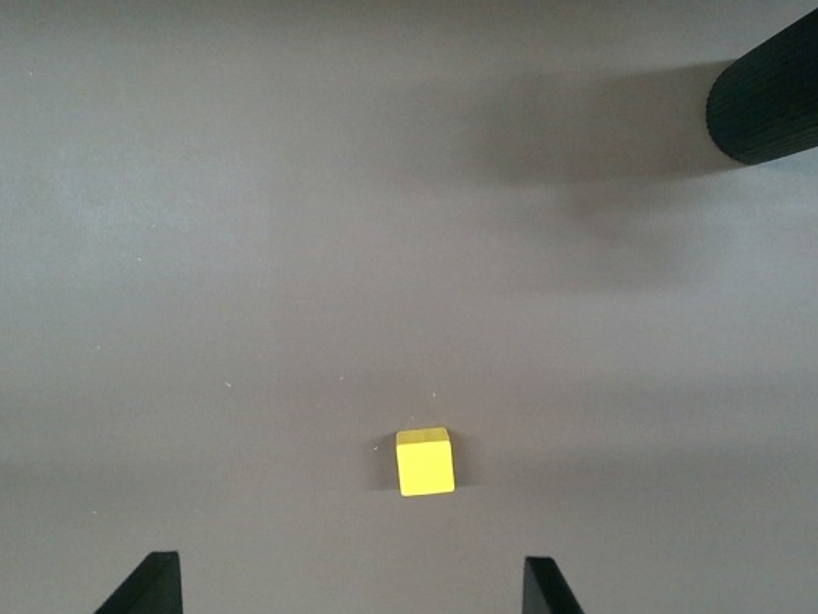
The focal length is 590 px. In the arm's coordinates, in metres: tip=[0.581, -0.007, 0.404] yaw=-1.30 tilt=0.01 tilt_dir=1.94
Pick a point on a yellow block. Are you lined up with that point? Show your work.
Yellow block: pixel (424, 462)
Going straight down, the gripper lands at: (386, 370)
Offset right in the image ≈ 0.034 m
Offset up in the image ≈ -0.077 m
Image right, in the arm's axes = (cos(yaw), sin(yaw)) = (cos(-1.30), sin(-1.30)) = (0.267, -0.964)
Image up, in the arm's axes = (-sin(yaw), cos(yaw)) = (0.964, 0.267)
Move = offset right · image right + offset up · image up = 0.034 · (0.267, -0.964) + (-0.077) · (0.964, 0.267) = (-0.065, -0.053) m
New position = tip + move = (0.581, -0.007) + (-0.065, -0.053) = (0.516, -0.060) m
Length of the move = √((-0.065)² + (-0.053)²) = 0.084 m
Lined up (within 0.02 m)? 0.084 ≥ 0.02, so no
